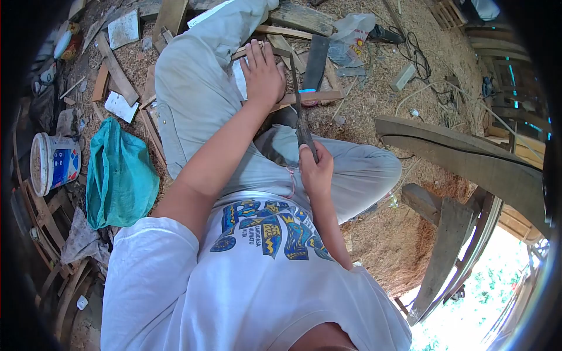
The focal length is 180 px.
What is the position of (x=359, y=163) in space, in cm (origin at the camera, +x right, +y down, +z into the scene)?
(22.6, -5.4, 50.1)

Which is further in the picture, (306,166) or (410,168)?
(410,168)

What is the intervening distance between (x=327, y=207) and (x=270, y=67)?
0.343m

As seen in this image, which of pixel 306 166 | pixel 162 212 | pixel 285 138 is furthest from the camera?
pixel 285 138

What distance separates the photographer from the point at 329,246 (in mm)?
371

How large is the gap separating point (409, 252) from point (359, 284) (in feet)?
4.431

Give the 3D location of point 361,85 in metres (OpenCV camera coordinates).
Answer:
(0.331, -0.406, 0.637)

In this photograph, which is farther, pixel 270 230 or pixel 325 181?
pixel 325 181

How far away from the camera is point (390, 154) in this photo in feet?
1.672

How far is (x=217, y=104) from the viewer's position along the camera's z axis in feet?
1.060

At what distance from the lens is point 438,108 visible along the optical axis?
718 mm

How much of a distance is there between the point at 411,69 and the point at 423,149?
0.427 meters

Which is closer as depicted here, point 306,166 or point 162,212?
point 162,212

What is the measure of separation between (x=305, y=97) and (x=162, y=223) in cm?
40.1

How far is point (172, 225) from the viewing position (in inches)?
6.78

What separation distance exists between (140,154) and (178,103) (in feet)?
1.388

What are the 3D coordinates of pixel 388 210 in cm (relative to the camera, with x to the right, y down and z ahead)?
(63.4, 17.9, 94.7)

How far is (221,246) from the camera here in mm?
188

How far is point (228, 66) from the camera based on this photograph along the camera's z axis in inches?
14.84

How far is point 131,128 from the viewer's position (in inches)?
21.40

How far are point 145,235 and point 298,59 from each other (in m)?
0.718

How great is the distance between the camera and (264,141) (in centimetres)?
60.3

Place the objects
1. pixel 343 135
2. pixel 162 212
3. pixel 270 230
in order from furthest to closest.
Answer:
pixel 343 135 > pixel 270 230 > pixel 162 212
